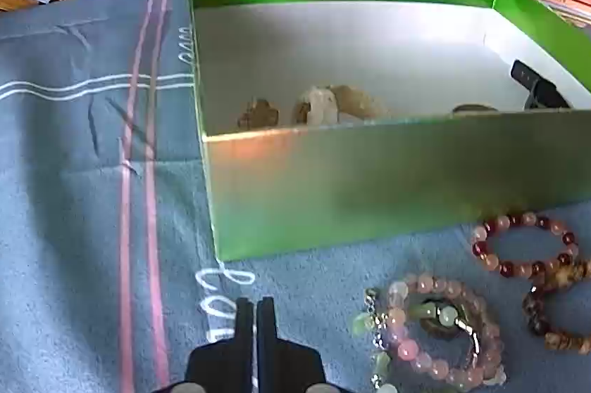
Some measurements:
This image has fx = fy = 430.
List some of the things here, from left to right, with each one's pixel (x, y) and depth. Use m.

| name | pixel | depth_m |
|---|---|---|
| red bead bracelet | [482, 231] | 0.199 |
| black plastic object | [543, 93] | 0.269 |

